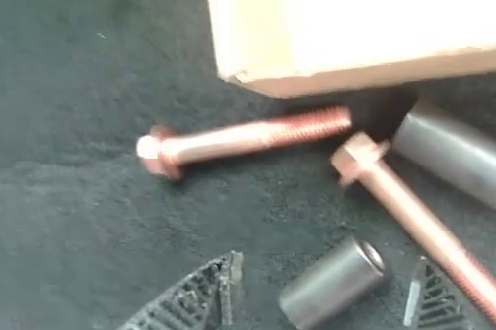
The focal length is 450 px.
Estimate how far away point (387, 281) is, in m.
0.158
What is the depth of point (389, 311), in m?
0.159
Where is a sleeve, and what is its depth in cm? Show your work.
Position in the image: (340, 282)
Opposite edges: (315, 261), (347, 306)
Size in pixels = √((347 − 315)² + (306 − 261)²) = 55 px
True size ≈ 1.7 cm
Distance from the camera = focal length × true size ÷ size in pixels = 450 × 1.7 ÷ 55 = 13.9 cm
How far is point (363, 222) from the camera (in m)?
0.160
